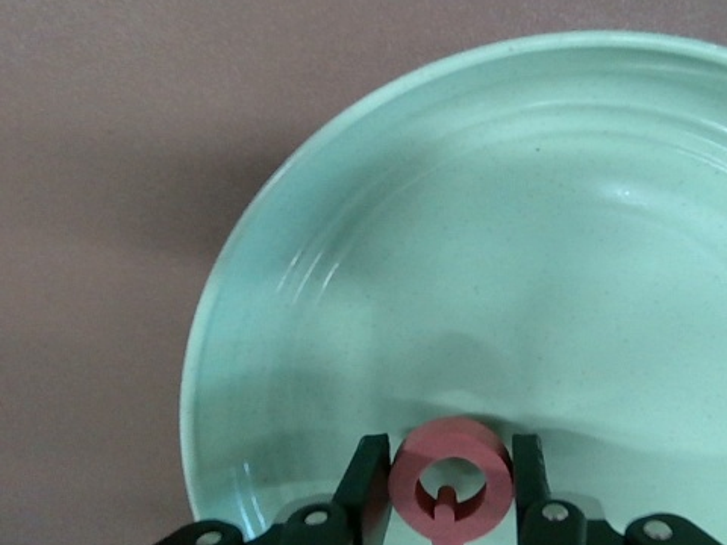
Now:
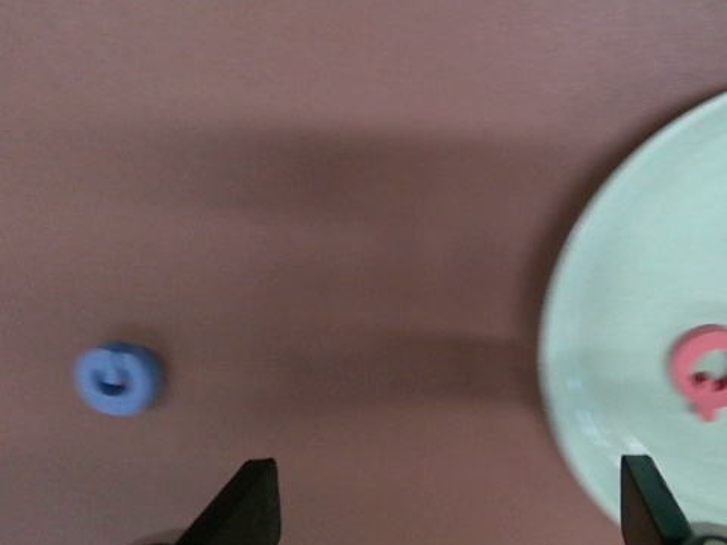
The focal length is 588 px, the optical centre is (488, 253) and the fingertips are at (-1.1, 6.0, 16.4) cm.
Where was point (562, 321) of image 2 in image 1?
[211, 401]
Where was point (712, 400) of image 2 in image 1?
[453, 532]
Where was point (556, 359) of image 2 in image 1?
[203, 470]
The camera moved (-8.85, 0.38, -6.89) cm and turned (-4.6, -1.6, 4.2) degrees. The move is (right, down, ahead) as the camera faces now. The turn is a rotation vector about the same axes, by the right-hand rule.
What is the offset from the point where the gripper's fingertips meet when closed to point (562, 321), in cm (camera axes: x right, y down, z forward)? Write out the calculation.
Same point in image 1: (211, 401)
Lens distortion: small
With the camera's turn undone = (211, 401) rotated by (4.6, 1.6, -4.2) degrees = (245, 369)
Shift in x = 245 - 562 = -317 px
Pixels from centre = 245 - 488 = -243 px
Depth = (focal length * move right - pixels from centre * move ahead) / shift = (588 * (-8.85) - (-243) * (-6.89)) / (-317) = (-5203.8 - 1674.27) / (-317) = -6878.07 / (-317) = 21.7 cm
Right of the camera = (x - centre x) * depth / focal length = (562 - 488) * 21.7 / 588 = 2.7 cm
Down from the camera = (y - centre y) * depth / focal length = (321 - 253) * 21.7 / 588 = 2.5 cm
Offset = (right, down, depth) - fingertips = (2.7, 2.5, 21.7) - (-1.1, 6.0, 16.4) = (3.8, -3.5, 5.3) cm
Between the fingers? no
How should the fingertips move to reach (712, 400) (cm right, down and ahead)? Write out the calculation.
Same point in image 1: (453, 532)
Lens distortion: small
With the camera's turn undone = (453, 532) rotated by (4.6, 1.6, -4.2) degrees = (488, 477)
Shift in x = 488 - 712 = -224 px
Pixels from centre = 488 - 488 = 0 px
Depth = (focal length * move right - pixels from centre * move ahead) / shift = (588 * (-8.85) - 0 * (-6.89)) / (-224) = (-5203.8 - 0) / (-224) = -5203.8 / (-224) = 23.2 cm
Right of the camera = (x - centre x) * depth / focal length = (712 - 488) * 23.2 / 588 = 8.8 cm
Down from the camera = (y - centre y) * depth / focal length = (400 - 253) * 23.2 / 588 = 5.8 cm
Offset = (right, down, depth) - fingertips = (8.8, 5.8, 23.2) - (-1.1, 6.0, 16.4) = (9.9, -0.2, 6.8) cm
Between the fingers? no
